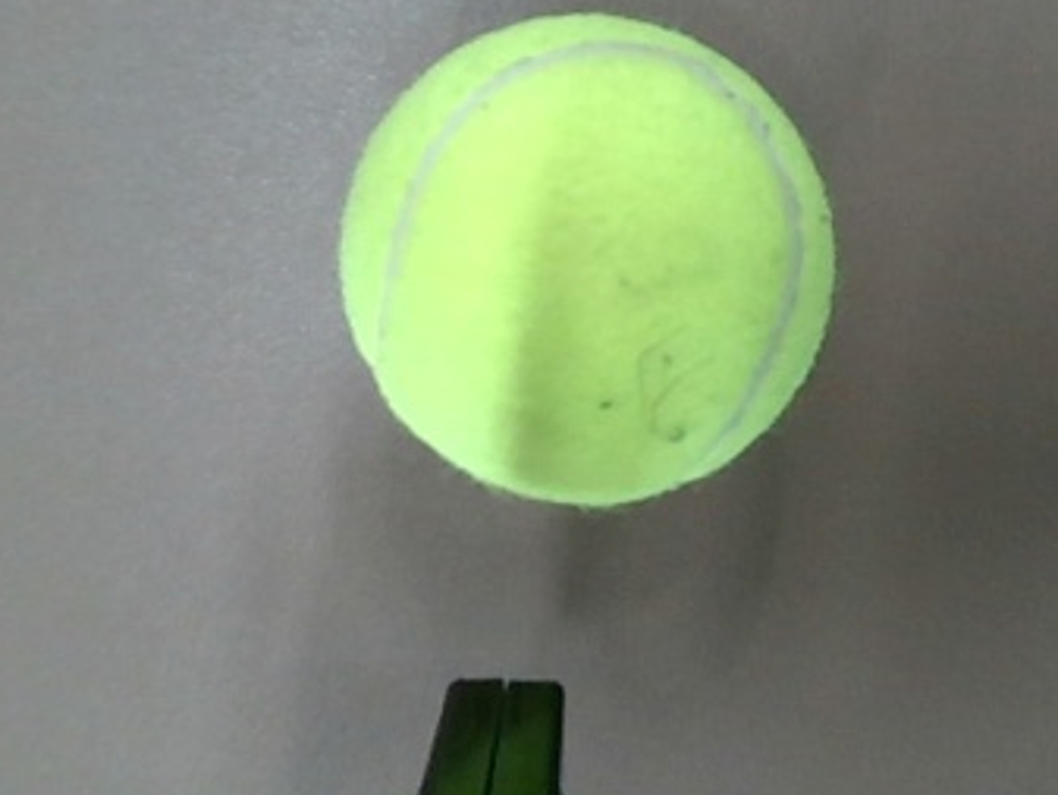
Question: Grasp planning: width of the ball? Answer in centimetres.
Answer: ~6.4 cm

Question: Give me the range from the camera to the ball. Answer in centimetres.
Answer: ~14.6 cm

